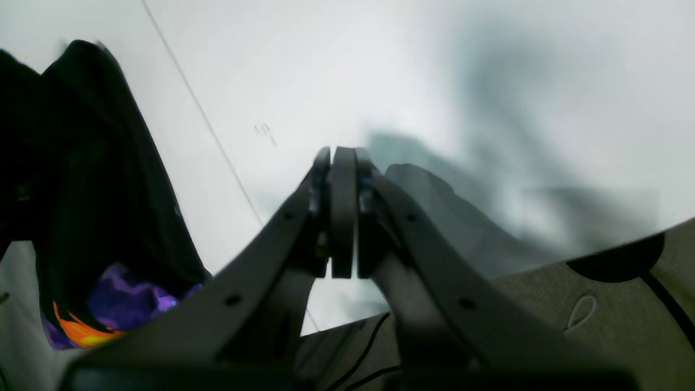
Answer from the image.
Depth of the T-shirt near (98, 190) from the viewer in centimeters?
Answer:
23.9 centimeters.
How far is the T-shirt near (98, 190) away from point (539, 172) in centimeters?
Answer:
Roughly 30.5 centimeters in a straight line.
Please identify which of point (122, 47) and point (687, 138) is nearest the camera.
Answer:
That's point (687, 138).
